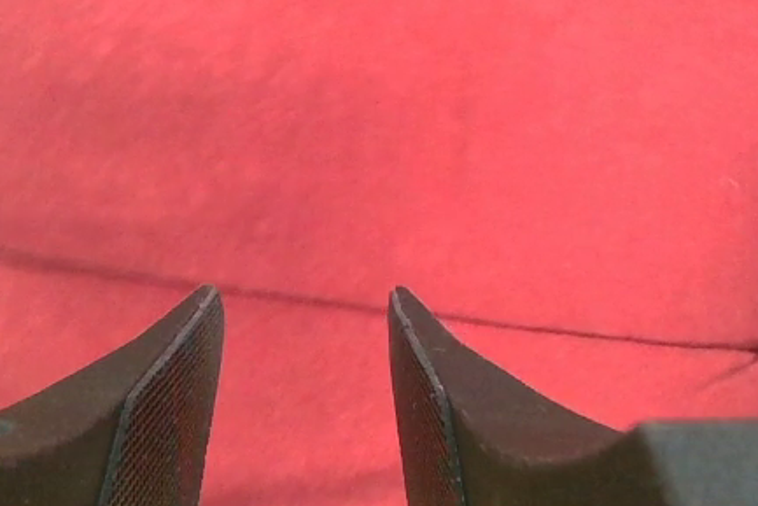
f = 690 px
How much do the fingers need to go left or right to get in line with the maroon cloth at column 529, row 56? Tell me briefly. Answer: Just about 8.1 cm to the right.
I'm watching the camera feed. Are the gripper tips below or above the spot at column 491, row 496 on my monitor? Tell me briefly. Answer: The gripper tips appear above the spot at column 491, row 496 in the picture.
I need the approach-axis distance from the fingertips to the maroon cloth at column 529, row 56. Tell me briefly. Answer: About 12.9 cm along the axis.
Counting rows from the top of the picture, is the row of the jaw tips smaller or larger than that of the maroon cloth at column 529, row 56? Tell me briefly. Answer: The row number is larger for the jaw tips.
